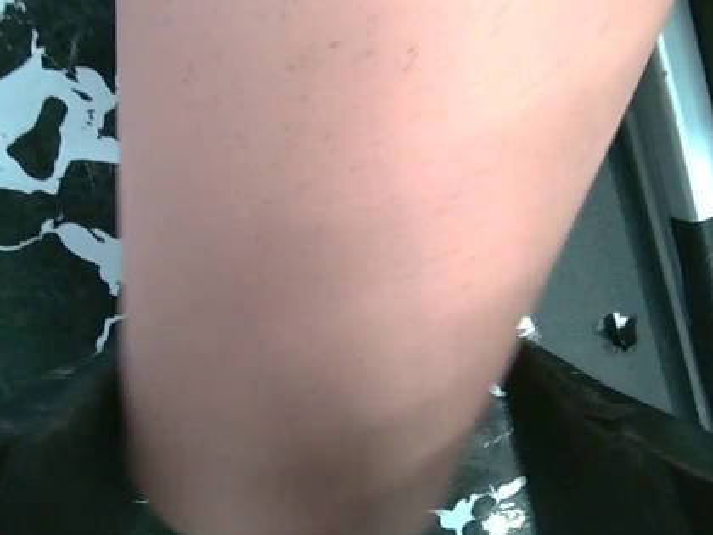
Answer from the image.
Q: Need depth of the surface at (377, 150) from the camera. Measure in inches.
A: About 2.8 in.
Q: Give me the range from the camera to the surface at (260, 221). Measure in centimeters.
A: About 7.6 cm.
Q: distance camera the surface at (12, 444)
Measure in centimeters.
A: About 8.3 cm.
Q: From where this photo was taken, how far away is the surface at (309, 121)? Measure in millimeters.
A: About 70 mm.
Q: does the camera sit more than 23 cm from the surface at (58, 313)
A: No.
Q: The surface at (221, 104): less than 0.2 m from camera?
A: Yes.
